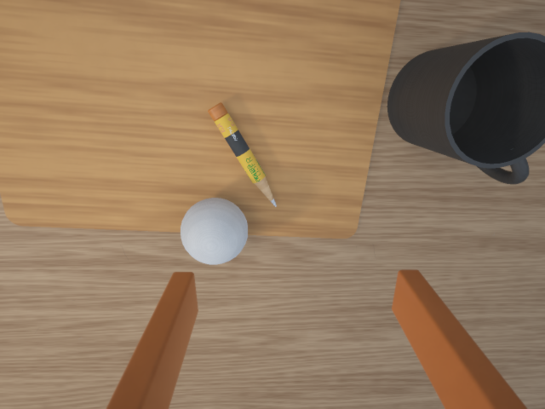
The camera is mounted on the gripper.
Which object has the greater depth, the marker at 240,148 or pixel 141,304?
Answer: Pixel 141,304
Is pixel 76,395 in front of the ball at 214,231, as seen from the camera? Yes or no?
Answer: No
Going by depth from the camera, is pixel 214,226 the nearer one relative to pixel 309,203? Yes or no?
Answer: Yes
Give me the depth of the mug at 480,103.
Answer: 264 mm
